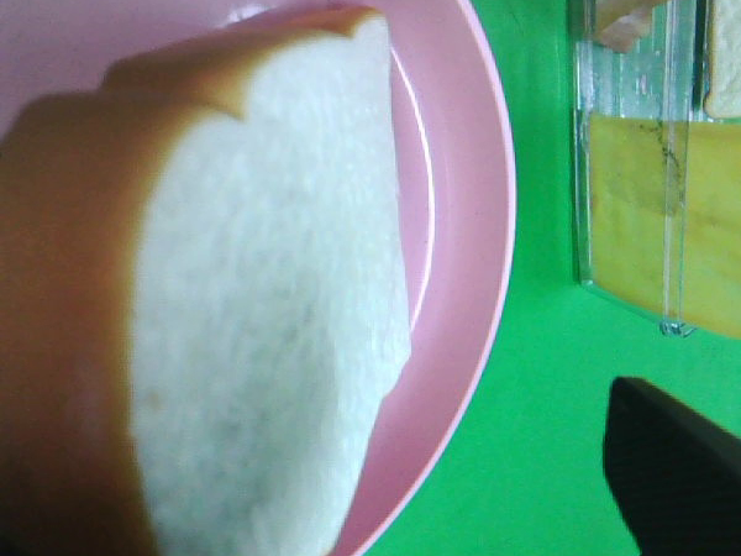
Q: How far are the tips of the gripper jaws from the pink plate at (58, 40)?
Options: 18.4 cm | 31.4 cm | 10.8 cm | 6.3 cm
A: 10.8 cm
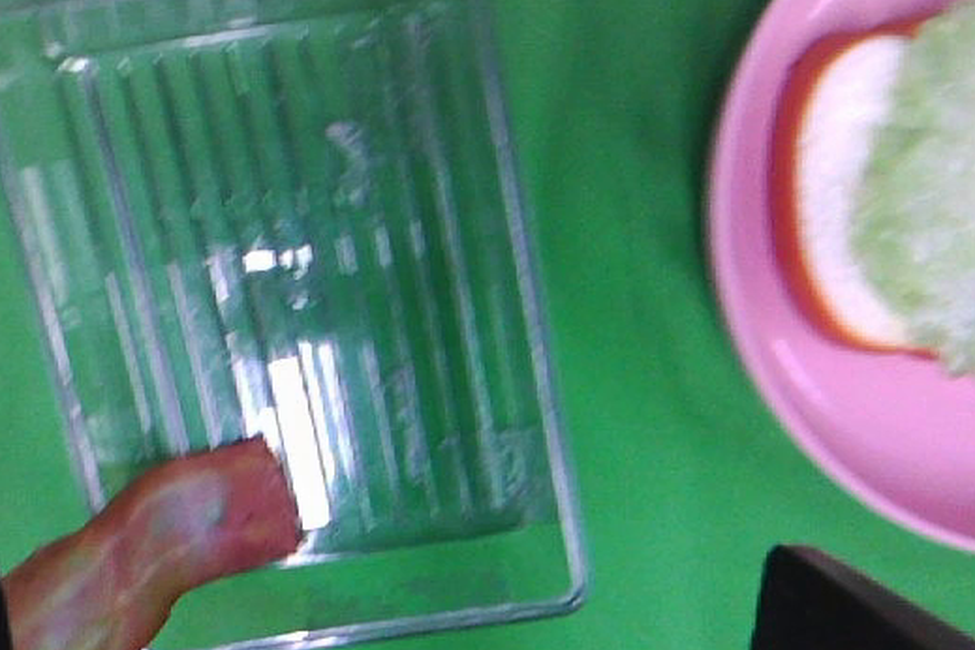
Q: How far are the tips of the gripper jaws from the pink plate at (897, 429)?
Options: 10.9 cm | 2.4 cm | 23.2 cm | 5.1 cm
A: 23.2 cm
